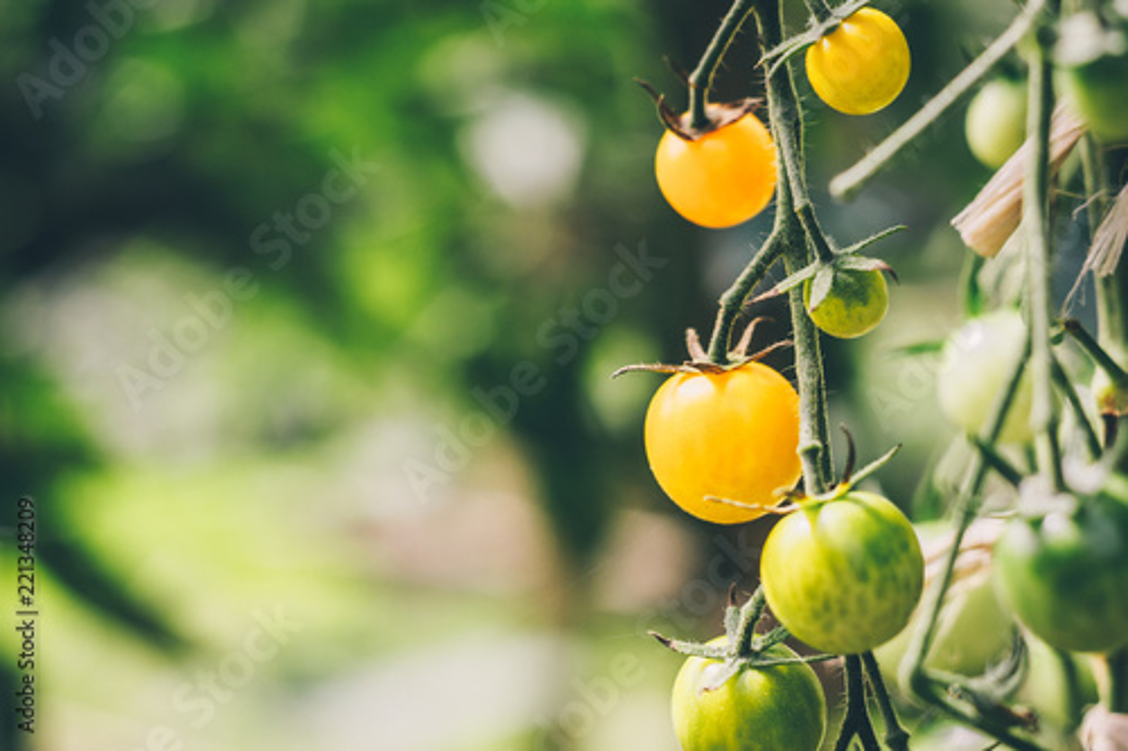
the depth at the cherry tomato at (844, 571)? ~23 cm.
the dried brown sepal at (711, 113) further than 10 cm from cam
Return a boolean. True
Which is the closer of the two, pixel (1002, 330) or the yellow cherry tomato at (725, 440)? The yellow cherry tomato at (725, 440).
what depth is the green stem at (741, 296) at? ~26 cm.
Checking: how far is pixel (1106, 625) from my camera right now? ~21 cm.
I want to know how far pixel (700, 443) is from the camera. ~27 cm.
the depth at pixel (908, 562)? ~24 cm.
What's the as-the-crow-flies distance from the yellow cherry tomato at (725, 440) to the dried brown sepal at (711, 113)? ~7 cm.
